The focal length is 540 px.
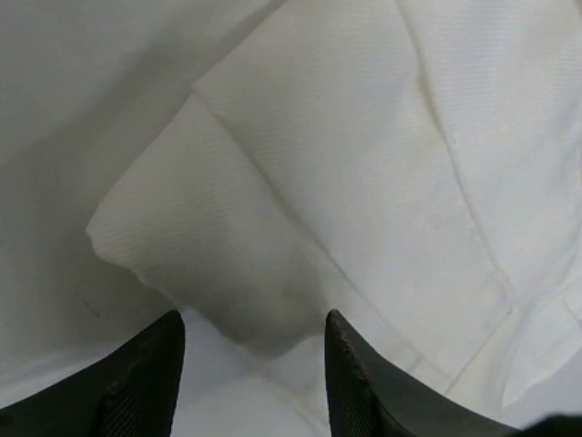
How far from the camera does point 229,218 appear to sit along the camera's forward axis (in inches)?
5.27

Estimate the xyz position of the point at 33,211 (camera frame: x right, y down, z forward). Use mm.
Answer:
(-56, -1, 115)

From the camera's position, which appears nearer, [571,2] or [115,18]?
[115,18]

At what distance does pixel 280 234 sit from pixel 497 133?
7.1cm

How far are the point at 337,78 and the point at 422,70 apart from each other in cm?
2.4

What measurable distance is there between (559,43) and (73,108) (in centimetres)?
12.9

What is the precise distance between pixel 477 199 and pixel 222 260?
83 millimetres

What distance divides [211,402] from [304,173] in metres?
0.081

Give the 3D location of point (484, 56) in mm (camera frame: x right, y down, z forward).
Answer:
(50, -42, 145)

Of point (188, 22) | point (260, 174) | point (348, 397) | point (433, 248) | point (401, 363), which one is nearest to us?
point (348, 397)

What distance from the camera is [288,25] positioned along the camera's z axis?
4.78 inches

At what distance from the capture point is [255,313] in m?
0.156

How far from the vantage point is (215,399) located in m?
0.168

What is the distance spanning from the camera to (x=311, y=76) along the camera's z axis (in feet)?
0.419

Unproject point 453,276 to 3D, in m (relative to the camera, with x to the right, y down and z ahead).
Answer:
(0.056, 0.020, 0.186)

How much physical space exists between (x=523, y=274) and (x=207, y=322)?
12.2 cm

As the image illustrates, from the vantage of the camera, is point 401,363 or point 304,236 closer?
point 304,236

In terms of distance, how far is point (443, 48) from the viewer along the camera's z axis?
0.138 metres

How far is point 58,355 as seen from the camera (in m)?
0.134

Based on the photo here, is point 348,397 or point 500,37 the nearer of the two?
point 348,397

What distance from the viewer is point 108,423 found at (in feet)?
0.257

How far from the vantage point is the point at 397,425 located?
0.072 metres

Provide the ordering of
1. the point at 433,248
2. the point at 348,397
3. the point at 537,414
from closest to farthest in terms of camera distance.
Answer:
the point at 348,397 < the point at 433,248 < the point at 537,414
